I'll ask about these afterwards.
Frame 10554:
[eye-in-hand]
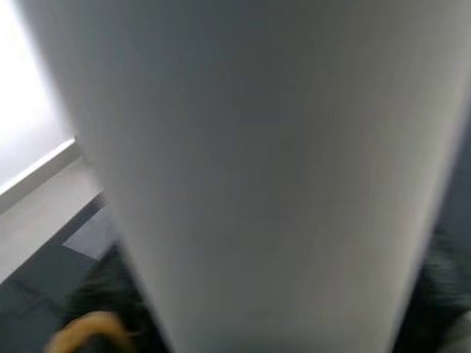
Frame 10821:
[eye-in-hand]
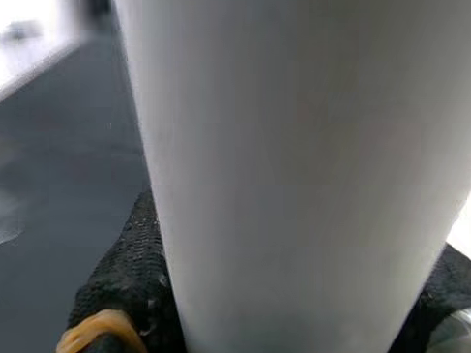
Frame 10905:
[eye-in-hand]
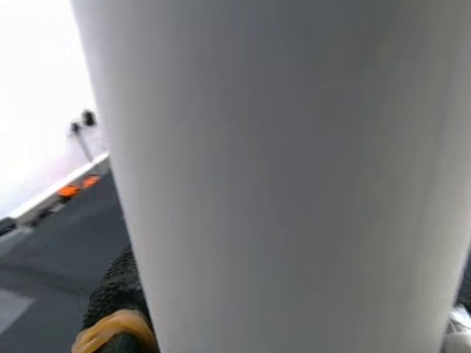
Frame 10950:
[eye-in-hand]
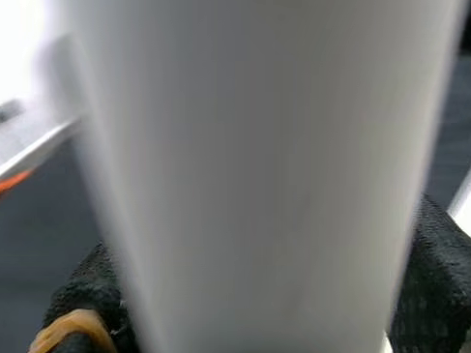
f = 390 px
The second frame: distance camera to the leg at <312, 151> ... 1.8 inches
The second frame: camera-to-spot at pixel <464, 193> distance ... 2.1 inches
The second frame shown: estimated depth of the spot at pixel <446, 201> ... 2.1 inches
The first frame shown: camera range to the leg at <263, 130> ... 1.8 inches
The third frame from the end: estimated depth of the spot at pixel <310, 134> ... 1.8 inches
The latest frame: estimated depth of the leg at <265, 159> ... 1.9 inches
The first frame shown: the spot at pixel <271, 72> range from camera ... 1.6 inches
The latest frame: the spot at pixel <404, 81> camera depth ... 1.8 inches
